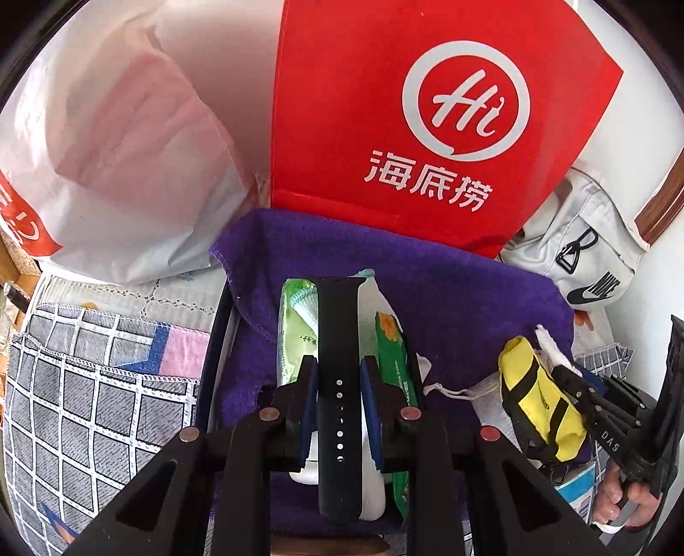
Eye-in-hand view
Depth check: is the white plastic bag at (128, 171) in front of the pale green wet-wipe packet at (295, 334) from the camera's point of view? yes
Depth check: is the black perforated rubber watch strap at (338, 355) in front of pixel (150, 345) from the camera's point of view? yes
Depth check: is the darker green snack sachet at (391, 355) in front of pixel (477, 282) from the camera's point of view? yes
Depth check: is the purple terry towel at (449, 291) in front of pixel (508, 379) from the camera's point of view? no
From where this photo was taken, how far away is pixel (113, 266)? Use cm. 13.0 cm.
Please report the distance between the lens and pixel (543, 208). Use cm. The camera is 20.5 cm from pixel (543, 208).
